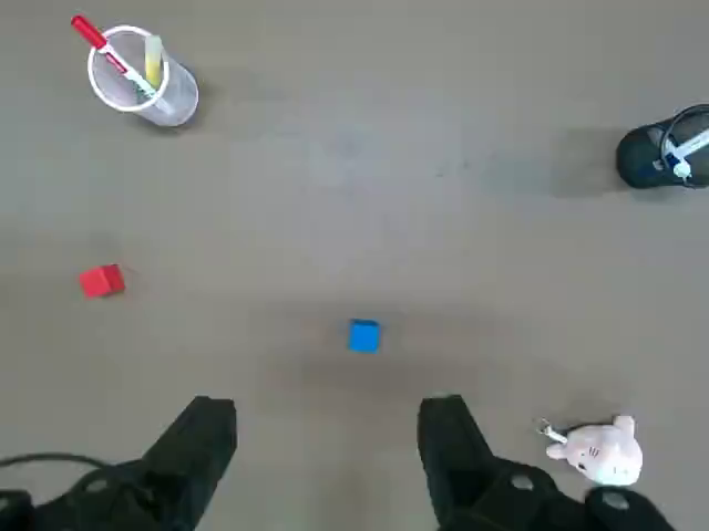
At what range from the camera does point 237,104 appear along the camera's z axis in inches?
22.24

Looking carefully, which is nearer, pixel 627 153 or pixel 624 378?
pixel 627 153

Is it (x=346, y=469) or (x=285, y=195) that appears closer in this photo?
(x=285, y=195)

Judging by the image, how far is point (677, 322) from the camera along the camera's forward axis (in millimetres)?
591

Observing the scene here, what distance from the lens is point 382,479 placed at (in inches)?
24.44

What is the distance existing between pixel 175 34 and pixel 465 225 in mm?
458

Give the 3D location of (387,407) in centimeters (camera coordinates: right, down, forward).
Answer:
(4.2, 19.6, 60.8)

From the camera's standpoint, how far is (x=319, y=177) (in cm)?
57.3

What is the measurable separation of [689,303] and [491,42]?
0.45 meters

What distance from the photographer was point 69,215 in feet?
1.92

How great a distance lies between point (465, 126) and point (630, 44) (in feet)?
0.77

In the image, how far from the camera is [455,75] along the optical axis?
1.828 ft

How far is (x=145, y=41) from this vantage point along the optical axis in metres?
0.46

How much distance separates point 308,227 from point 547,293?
0.34 metres

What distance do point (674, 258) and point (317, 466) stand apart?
0.58 meters

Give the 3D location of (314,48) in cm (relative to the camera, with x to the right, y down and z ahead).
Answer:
(-5.7, -29.0, 55.6)

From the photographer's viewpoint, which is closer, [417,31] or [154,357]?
[417,31]

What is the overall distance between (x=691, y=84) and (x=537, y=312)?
356mm

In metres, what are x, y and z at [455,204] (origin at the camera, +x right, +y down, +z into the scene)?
(0.131, -0.089, 0.575)

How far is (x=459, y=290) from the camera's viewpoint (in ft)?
1.93

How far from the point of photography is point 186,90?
0.53 meters
